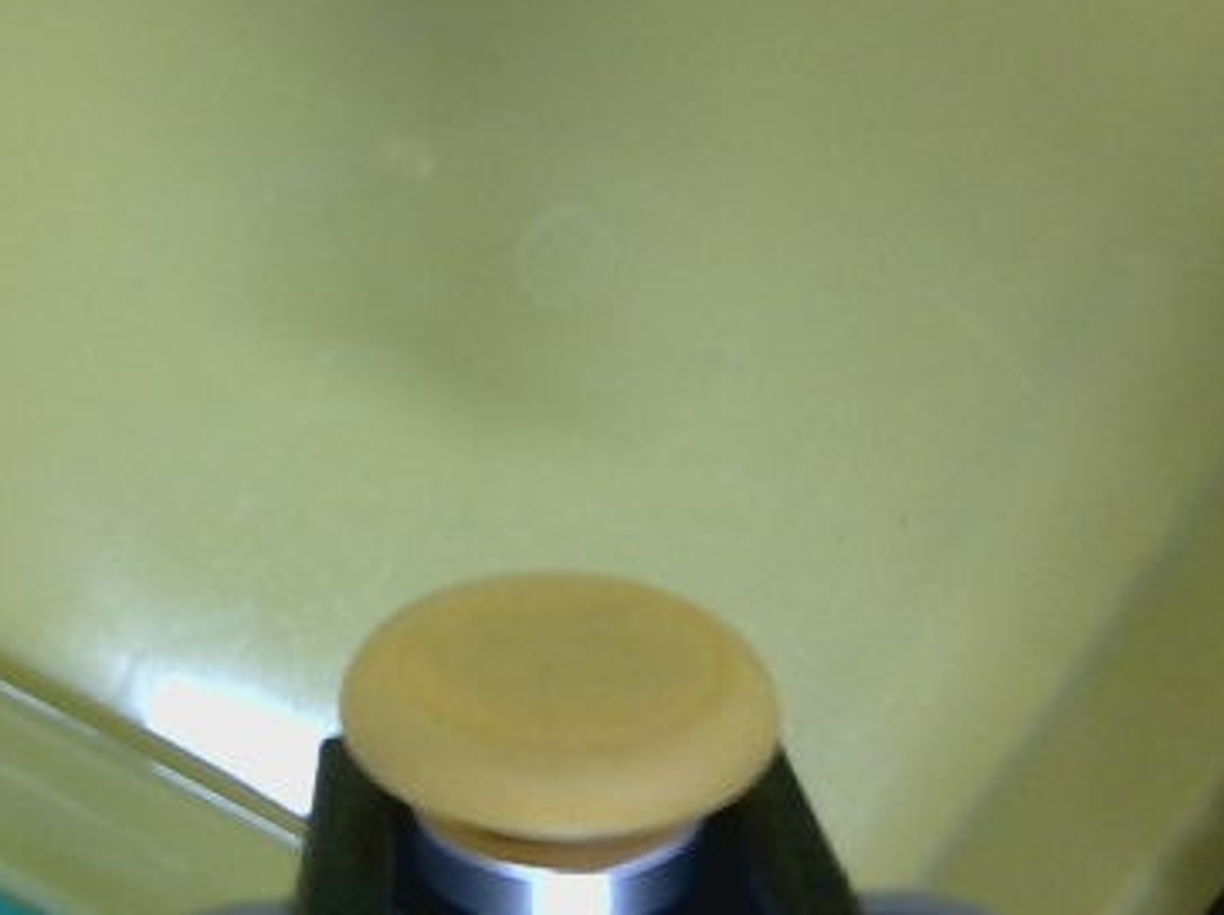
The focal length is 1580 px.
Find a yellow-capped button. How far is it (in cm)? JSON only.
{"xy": [534, 706], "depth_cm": 14.1}
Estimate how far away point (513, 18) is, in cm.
24.1
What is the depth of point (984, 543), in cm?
26.2
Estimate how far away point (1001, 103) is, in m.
0.247
